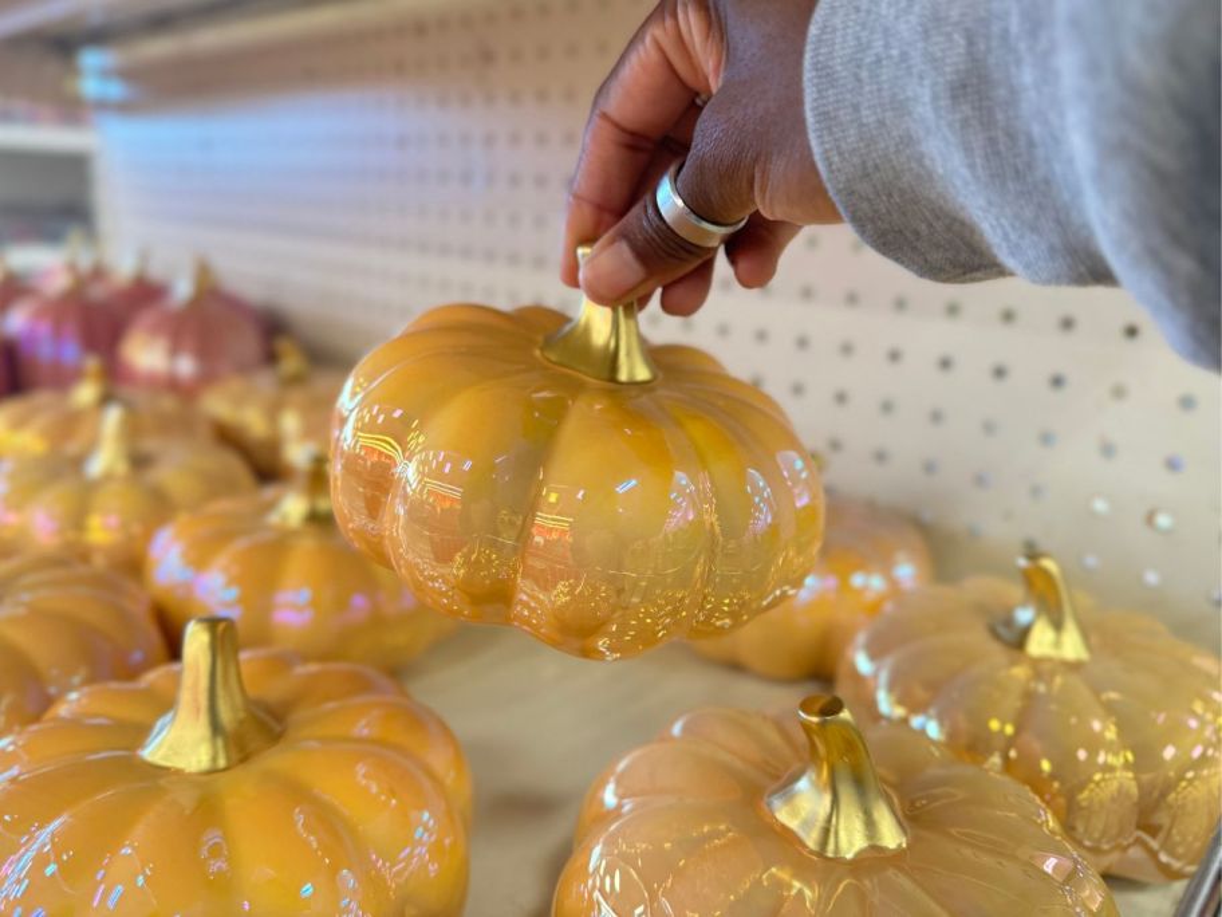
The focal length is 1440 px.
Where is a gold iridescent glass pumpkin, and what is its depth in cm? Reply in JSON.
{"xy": [574, 479], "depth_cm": 41.6}
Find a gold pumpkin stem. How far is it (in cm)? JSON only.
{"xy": [836, 788], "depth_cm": 42.6}
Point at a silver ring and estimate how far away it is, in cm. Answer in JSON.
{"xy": [688, 216], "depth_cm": 40.4}
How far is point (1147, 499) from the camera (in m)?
0.62
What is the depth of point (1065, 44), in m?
0.30
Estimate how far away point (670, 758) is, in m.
0.47
